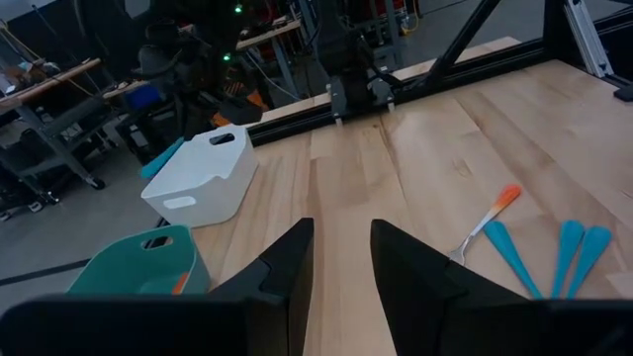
Query: Estimate the distance from the camera to the point at [563, 263].
Result: 285 mm
Query: Camera-to-point at [286, 114] range?
Result: 766 mm
Query: Please estimate how far the point at [103, 149] lies from the point at [286, 114].
Result: 4190 mm
Query: depth check: the point at [598, 182] beyond the point at [208, 168]?
Result: no
Query: Guess how far the point at [103, 149] is from the lens.
Result: 4011 mm
